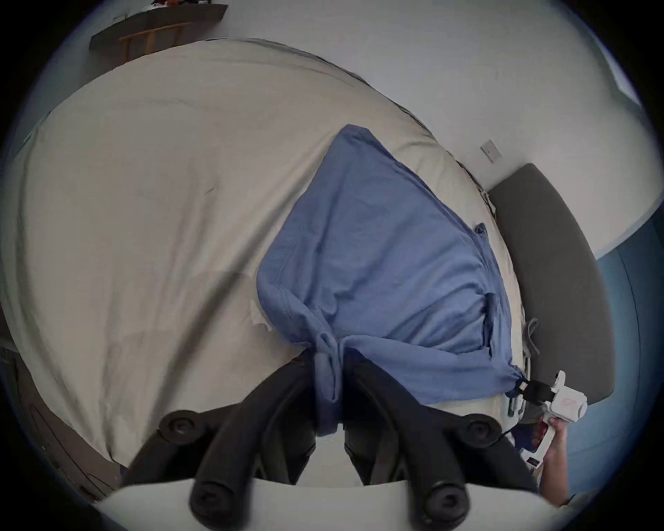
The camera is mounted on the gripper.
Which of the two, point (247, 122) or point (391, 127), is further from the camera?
point (391, 127)
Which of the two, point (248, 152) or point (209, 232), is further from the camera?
point (248, 152)
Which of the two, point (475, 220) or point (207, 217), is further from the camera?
point (475, 220)
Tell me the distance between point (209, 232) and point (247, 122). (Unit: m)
about 0.194 meters
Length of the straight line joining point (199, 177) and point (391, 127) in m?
about 0.615 meters
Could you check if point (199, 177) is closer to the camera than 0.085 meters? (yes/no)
no
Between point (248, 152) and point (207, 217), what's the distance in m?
about 0.106 meters
